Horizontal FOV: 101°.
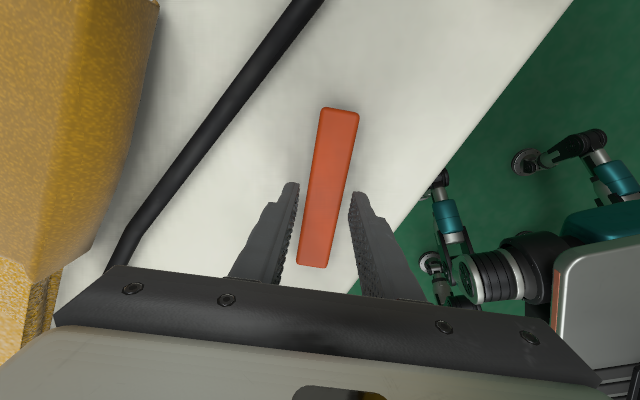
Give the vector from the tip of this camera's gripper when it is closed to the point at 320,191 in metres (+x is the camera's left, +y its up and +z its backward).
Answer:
(0.003, 0.008, -0.006)

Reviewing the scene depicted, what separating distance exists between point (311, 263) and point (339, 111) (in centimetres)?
13.3

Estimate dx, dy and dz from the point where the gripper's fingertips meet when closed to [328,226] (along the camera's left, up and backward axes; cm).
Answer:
(-0.4, -2.2, -1.7)

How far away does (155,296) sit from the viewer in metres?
0.067

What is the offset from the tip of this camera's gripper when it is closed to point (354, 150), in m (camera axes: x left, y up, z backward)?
(-0.025, 0.041, -0.005)

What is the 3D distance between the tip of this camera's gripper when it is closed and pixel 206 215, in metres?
0.110

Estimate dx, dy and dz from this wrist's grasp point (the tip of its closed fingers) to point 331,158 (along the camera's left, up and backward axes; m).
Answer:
(-0.005, 0.033, 0.005)

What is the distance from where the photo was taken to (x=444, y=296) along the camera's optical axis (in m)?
0.982

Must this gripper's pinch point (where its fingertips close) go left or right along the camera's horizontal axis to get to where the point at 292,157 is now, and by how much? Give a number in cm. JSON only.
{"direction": "left", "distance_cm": 2.6}

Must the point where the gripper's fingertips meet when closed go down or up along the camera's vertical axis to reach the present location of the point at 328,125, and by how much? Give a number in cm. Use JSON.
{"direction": "up", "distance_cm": 5.6}

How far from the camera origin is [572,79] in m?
0.855

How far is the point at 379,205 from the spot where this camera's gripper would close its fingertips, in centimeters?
5.4

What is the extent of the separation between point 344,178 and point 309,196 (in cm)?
3.2

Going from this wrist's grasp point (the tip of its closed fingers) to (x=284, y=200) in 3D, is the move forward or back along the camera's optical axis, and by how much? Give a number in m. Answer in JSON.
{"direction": "back", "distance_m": 0.043}

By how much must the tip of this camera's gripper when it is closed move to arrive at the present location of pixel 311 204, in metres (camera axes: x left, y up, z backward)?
(0.010, -0.003, -0.010)

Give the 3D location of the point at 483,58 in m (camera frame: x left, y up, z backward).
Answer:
(-0.117, 0.101, -0.188)

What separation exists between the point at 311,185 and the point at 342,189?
1.00 inches

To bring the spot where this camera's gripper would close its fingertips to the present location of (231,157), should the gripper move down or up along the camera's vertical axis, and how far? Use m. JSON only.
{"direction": "up", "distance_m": 0.036}

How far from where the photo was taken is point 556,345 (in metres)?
0.071

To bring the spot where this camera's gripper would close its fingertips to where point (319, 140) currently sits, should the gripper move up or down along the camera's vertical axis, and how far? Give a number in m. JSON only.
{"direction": "up", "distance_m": 0.046}
